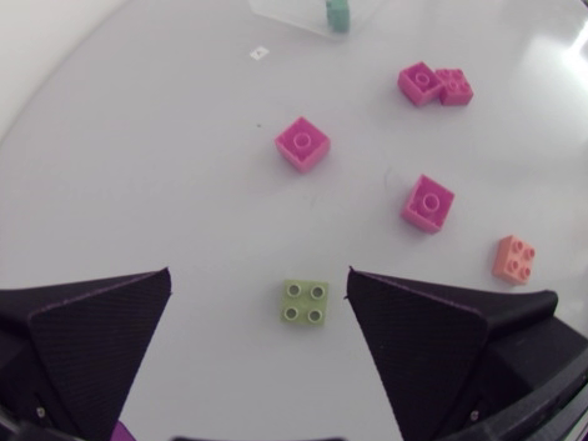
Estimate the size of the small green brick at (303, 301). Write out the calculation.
Physical size ≈ 3.0 cm
Edges: (282, 300), (326, 304)
Apparent size = √((326 - 282)² + (304 - 300)²) = 44 px
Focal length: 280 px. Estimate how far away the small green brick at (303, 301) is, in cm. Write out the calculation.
Distance = focal length × physical size / apparent size = 280 × 3.0 / 44 = 19.1 cm
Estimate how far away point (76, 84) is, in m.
0.364
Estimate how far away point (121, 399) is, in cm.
6.3
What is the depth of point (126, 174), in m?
0.274
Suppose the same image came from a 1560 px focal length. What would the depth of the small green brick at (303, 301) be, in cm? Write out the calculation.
Distance = focal length × physical size / apparent size = 1560 × 3.0 / 44 = 106.4 cm
